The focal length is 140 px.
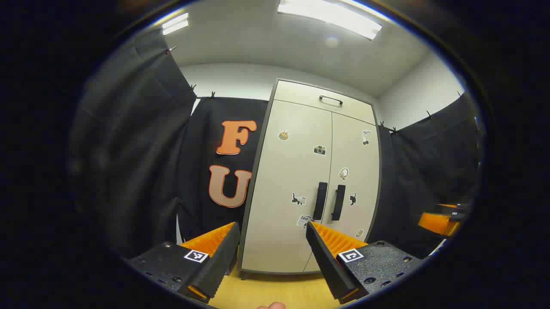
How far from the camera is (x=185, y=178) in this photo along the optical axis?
0.86 meters

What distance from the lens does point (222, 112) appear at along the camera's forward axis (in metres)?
1.04

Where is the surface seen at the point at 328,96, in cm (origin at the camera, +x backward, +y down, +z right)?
(-55.6, -32.2, 25.8)

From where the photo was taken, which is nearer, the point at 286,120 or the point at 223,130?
the point at 286,120

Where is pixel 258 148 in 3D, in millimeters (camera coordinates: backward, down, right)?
(-467, -31, -53)

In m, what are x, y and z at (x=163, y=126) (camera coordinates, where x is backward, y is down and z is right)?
(-0.658, -0.223, -0.711)

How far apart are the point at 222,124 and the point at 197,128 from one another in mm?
223

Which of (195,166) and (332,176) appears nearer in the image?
(332,176)

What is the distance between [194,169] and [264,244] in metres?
0.81

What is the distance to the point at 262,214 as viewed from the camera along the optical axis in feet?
1.37

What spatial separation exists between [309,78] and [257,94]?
3.027 ft

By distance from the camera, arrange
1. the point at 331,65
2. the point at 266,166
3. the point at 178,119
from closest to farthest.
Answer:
1. the point at 266,166
2. the point at 178,119
3. the point at 331,65

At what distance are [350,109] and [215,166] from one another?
0.93 meters

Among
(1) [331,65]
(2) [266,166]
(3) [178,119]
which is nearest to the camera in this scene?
(2) [266,166]

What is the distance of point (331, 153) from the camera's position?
482 mm

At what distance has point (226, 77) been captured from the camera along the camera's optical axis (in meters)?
1.71

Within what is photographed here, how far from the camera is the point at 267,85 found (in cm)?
174.2

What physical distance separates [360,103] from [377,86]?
2.03 metres

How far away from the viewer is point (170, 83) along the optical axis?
0.58 m

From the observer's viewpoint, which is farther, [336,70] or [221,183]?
[336,70]

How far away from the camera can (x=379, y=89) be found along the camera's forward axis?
5.404ft

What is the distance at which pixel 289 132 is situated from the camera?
492 mm

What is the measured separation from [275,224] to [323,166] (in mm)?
283
